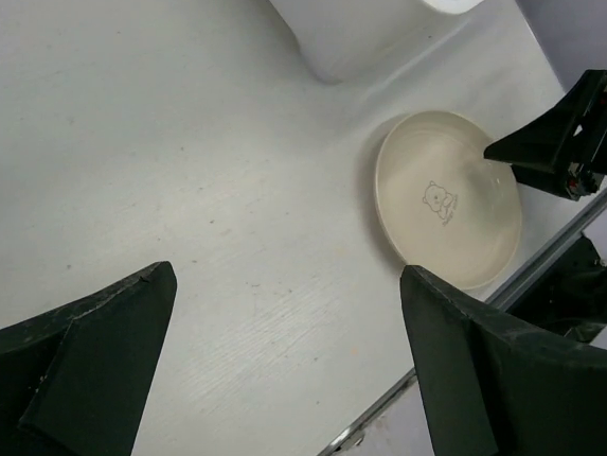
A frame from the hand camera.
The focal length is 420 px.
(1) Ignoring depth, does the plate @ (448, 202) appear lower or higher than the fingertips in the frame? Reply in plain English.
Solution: The plate @ (448, 202) is higher in the frame.
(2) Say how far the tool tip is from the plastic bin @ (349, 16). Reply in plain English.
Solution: From the fingertips, the distance to the plastic bin comes to 10.5 in.
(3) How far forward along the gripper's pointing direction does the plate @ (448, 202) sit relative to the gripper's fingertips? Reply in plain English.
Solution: To be level with the plate @ (448, 202), the gripper must still advance 9.3 in.
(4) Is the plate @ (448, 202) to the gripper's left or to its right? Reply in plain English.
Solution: For alignment with the plate @ (448, 202), the direction of travel is right.
